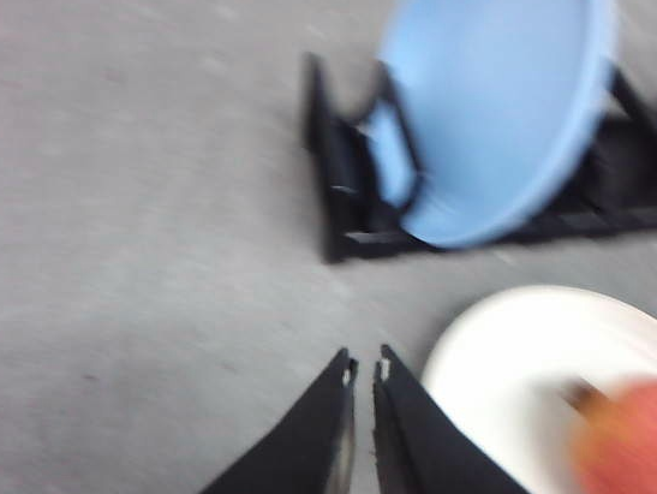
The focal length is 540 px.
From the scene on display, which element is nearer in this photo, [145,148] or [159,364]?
[159,364]

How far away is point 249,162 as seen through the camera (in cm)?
41.5

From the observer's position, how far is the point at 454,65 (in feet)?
1.217

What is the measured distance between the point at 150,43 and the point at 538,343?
0.398m

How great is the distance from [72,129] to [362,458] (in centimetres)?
31.2

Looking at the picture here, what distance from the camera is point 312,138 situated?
16.15 inches

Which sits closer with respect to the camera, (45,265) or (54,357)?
(54,357)

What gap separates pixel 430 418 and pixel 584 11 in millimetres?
247

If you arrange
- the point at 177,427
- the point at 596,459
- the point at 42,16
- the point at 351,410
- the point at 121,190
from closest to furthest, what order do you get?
the point at 351,410 < the point at 596,459 < the point at 177,427 < the point at 121,190 < the point at 42,16

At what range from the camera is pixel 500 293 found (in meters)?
0.370

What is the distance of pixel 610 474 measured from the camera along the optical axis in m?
0.256

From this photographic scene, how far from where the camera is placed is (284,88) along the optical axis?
1.535ft

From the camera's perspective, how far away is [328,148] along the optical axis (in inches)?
12.84

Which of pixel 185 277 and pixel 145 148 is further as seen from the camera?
pixel 145 148

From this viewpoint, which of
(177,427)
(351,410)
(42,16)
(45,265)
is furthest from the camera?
(42,16)

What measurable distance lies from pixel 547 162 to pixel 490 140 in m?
0.065

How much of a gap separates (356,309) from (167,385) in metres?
0.120

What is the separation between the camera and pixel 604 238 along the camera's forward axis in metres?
0.403

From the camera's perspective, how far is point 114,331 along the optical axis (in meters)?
0.332

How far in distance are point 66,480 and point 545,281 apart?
31.3 cm

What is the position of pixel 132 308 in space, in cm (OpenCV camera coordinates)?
(-11.8, 3.7, 34.1)

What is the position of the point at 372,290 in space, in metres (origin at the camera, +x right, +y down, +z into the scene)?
(0.030, 0.029, 0.363)

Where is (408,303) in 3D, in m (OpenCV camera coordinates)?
(0.053, 0.038, 0.360)
